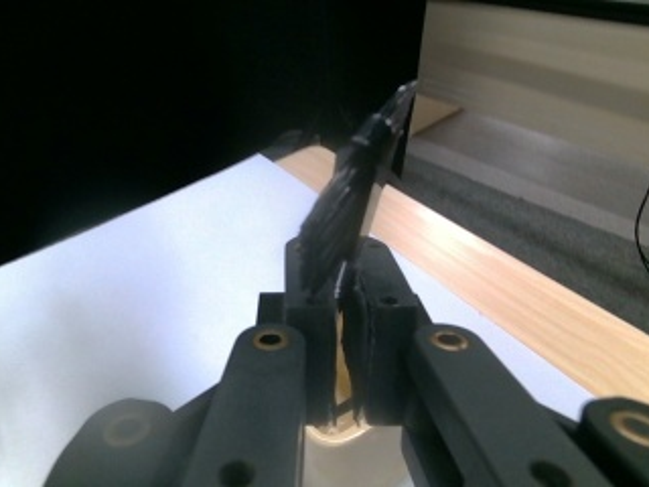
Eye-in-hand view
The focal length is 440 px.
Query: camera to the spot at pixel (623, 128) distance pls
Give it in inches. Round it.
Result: 48 inches.
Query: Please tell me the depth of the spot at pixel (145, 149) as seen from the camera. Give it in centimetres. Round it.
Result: 88 centimetres.
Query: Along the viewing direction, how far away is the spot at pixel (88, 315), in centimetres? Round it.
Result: 43 centimetres.
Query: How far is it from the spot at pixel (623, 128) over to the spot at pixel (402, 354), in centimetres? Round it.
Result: 143 centimetres.
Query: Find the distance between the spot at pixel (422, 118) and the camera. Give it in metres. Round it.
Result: 1.86 metres.
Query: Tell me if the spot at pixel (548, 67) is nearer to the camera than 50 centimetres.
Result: No.
